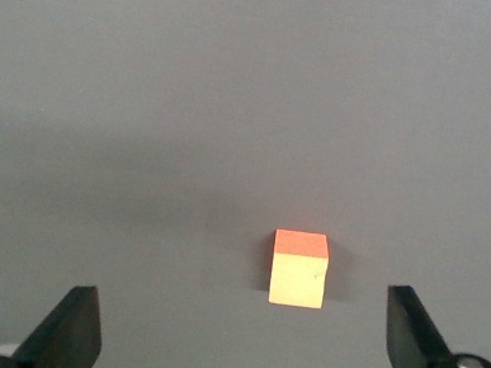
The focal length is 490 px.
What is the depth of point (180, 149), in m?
0.577
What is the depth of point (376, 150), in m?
0.563
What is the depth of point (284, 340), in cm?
62.5
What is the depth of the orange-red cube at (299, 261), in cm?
56.2
